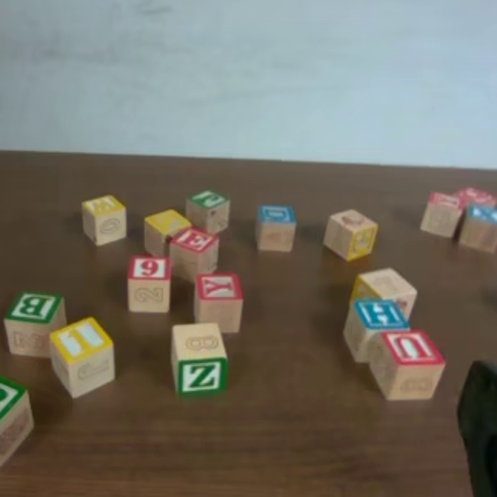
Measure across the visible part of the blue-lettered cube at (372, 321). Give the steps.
True size ≈ 4.4 cm
Edges: (345, 342), (396, 303)
Size in the image = √((396 - 345)² + (342 - 303)²) = 64 px
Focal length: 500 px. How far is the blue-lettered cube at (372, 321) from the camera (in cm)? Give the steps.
Distance from the camera = focal length · true size / size in the image = 500 · 4.4 / 64 = 34.4 cm
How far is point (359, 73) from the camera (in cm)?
56.9
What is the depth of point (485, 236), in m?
0.46
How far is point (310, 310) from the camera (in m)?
0.38
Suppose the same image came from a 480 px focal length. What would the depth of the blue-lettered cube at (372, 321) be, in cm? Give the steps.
Distance from the camera = focal length · true size / size in the image = 480 · 4.4 / 64 = 33.0 cm
